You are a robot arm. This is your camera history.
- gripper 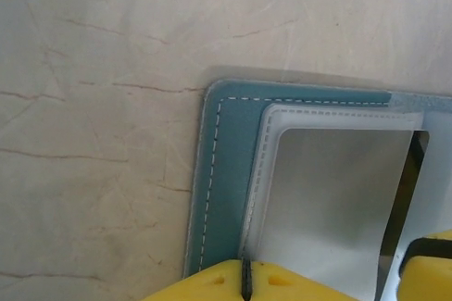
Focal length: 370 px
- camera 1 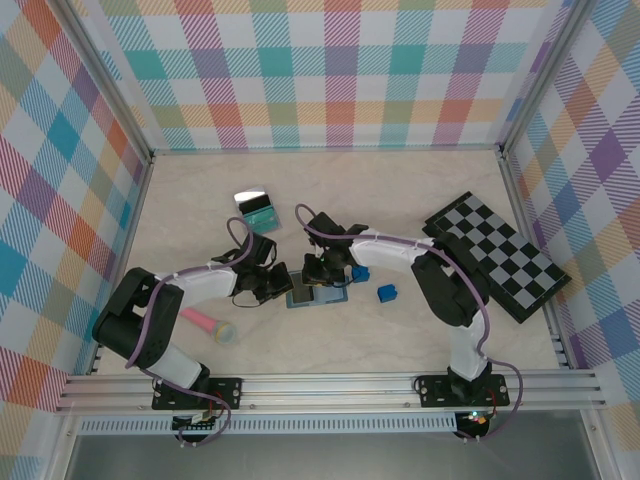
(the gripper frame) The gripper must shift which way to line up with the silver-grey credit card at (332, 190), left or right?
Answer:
right
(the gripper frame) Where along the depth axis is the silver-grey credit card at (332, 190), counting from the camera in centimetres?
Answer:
10.4
